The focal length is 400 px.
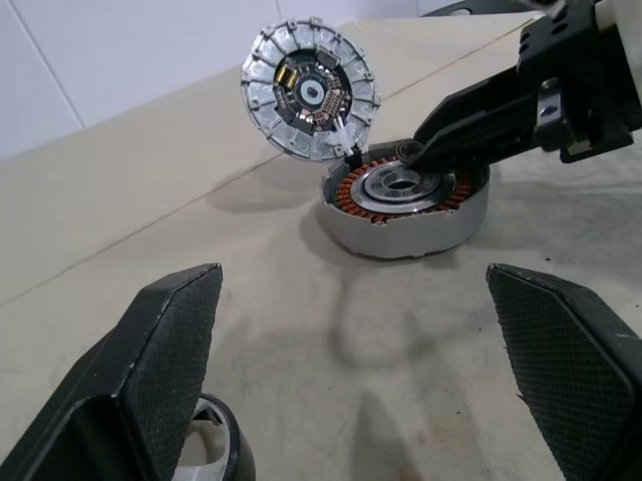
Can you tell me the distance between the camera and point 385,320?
19.7 cm

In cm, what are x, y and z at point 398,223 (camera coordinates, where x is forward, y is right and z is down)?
(20.9, 4.1, -1.1)

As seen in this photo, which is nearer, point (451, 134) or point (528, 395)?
point (528, 395)

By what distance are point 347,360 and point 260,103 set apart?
148mm

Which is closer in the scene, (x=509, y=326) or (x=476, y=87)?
(x=509, y=326)

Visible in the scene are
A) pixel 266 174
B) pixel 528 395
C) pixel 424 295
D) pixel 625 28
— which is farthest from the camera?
pixel 266 174

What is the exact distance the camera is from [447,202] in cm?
21.4

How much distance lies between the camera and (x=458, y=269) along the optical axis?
21.4 cm

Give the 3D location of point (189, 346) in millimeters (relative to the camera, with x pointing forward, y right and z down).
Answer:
(81, -27, 21)

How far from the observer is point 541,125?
15.5 centimetres

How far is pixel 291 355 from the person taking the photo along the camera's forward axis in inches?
7.50

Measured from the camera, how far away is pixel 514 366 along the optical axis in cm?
9.2

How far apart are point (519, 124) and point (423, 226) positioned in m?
0.066

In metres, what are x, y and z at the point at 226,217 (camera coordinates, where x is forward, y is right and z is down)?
(0.301, -0.072, -0.020)

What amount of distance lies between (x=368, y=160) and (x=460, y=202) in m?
0.071

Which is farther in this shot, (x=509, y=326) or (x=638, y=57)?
(x=638, y=57)

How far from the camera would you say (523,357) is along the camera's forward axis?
0.287 ft

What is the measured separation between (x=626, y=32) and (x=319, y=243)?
178 millimetres

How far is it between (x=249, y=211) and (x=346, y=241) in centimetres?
10.3

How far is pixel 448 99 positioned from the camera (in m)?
0.212

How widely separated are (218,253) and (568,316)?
0.227 m

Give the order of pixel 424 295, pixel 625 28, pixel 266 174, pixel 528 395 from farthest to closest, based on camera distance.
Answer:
pixel 266 174 → pixel 424 295 → pixel 625 28 → pixel 528 395

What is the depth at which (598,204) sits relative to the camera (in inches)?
9.08
